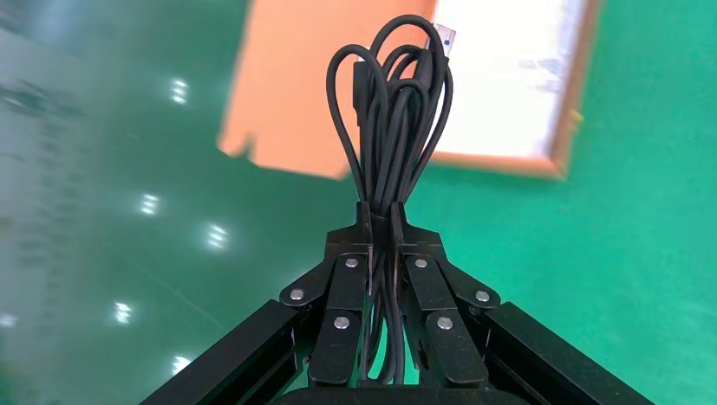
The depth of the surface at (x=681, y=49) is 0.300 meters.
The surface at (x=673, y=305) lies at roughly 0.283 meters from the camera.
Out of the surface at (x=376, y=212) and the surface at (x=474, y=107), closest to the camera is the surface at (x=376, y=212).
The surface at (x=494, y=276) lies at roughly 0.357 meters from the camera.
Of the surface at (x=544, y=54) and the surface at (x=294, y=348), the one farther from the camera is the surface at (x=544, y=54).
In the real scene, the surface at (x=376, y=212) and the surface at (x=544, y=54) are separated by 0.285 meters, point to point.
The 3D distance between the surface at (x=681, y=49) and the surface at (x=494, y=276) comes to 0.238 meters.
